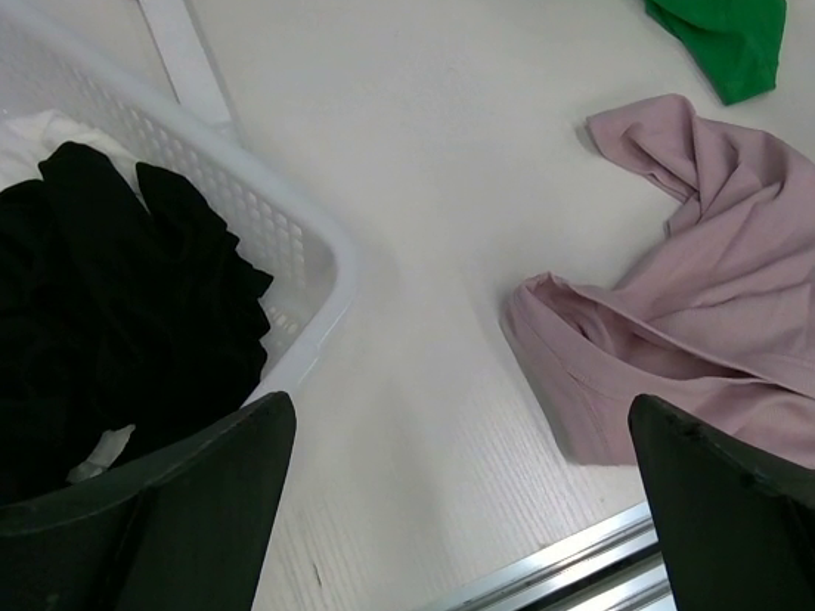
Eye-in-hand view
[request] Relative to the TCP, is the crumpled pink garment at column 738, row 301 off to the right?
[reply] yes
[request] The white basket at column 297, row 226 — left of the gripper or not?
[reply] yes
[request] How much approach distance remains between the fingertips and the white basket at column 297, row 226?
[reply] That'd be 16.0 centimetres.
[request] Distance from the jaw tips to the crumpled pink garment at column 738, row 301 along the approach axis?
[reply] 19.0 centimetres ahead.
